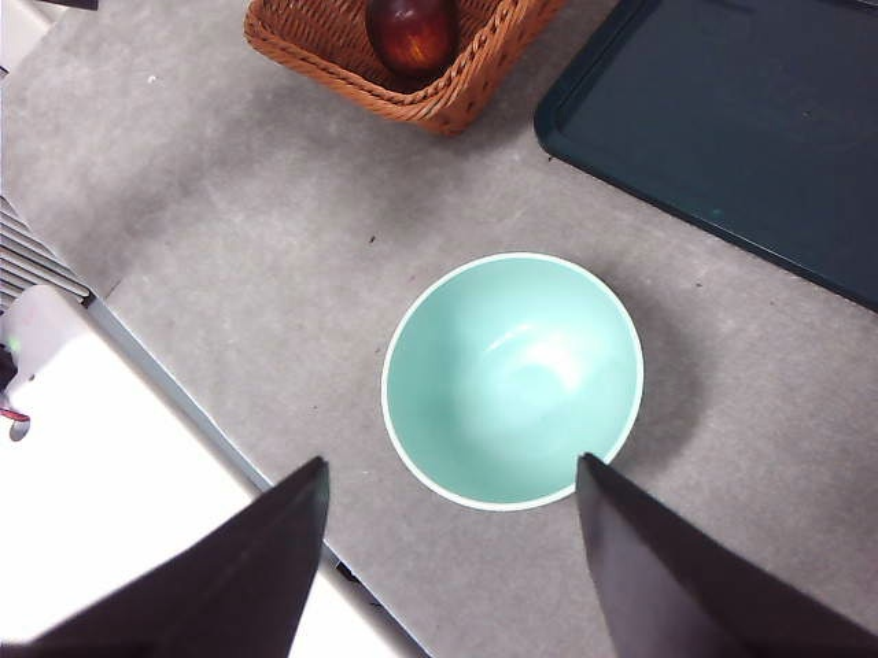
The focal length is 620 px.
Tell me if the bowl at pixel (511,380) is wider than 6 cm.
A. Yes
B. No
A. Yes
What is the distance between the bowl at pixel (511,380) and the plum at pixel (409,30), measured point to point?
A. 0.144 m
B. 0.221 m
B. 0.221 m
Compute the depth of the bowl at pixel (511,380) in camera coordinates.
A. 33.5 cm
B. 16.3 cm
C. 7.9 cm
A. 33.5 cm
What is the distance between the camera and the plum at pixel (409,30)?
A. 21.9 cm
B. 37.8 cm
B. 37.8 cm
